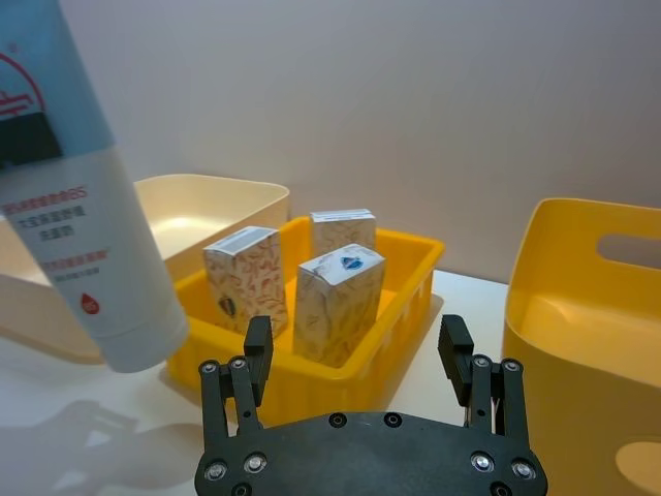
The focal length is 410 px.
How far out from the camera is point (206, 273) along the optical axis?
13.97 inches

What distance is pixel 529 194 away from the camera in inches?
17.59

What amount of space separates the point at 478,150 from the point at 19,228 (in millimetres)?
424

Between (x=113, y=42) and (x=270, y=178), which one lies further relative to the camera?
(x=113, y=42)

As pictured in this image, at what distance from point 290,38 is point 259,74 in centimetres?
6.7

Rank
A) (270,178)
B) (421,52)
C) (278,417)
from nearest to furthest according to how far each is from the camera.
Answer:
(278,417) < (421,52) < (270,178)

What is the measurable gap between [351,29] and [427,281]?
30.4 cm

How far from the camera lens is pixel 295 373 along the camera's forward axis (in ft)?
0.80

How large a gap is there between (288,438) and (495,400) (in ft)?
0.24

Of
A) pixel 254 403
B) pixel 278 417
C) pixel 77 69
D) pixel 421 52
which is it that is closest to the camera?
pixel 254 403

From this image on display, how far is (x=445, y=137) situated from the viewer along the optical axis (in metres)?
0.47

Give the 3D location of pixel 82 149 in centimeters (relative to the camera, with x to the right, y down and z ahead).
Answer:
(-10.2, -4.0, 16.3)

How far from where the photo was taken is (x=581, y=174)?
1.367 feet

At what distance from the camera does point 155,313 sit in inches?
8.23

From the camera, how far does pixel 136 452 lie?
273mm

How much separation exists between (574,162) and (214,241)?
38.2 cm

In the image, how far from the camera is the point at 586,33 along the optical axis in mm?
376

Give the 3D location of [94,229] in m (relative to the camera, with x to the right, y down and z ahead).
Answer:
(-0.104, -0.008, 0.177)

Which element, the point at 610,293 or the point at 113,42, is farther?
the point at 113,42

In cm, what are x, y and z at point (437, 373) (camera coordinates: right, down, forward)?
(9.0, 10.8, 34.7)

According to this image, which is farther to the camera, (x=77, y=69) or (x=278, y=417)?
(x=278, y=417)

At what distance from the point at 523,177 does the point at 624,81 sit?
12.1cm

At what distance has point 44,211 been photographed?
166 millimetres
